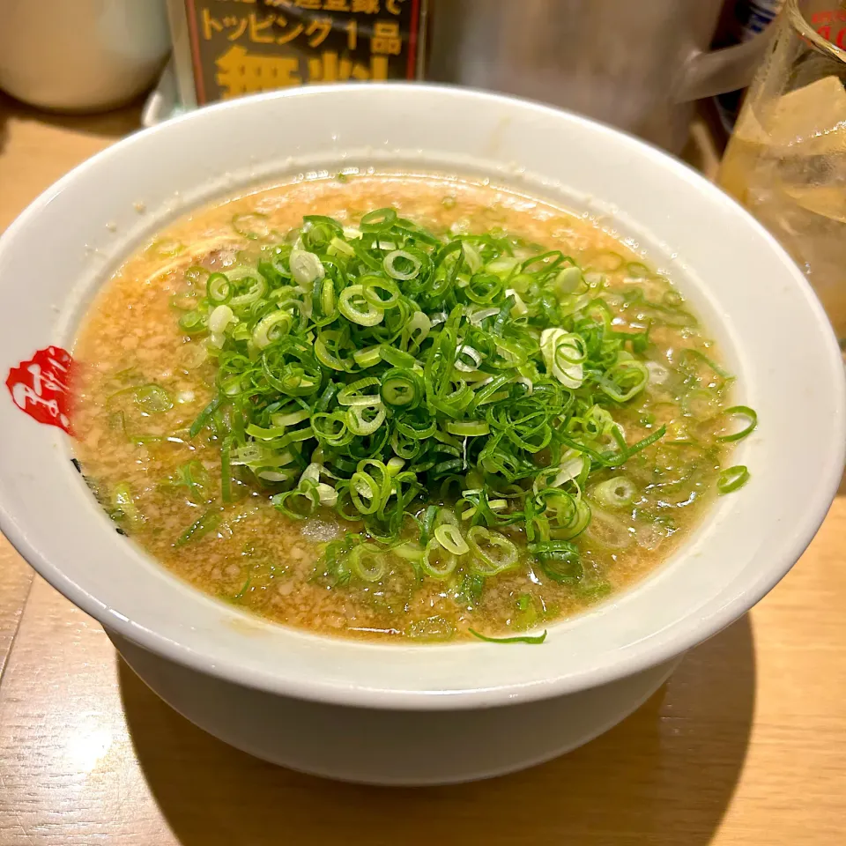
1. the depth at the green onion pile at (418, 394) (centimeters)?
approx. 26.9 cm
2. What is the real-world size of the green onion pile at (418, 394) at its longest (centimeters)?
approx. 14.0 cm
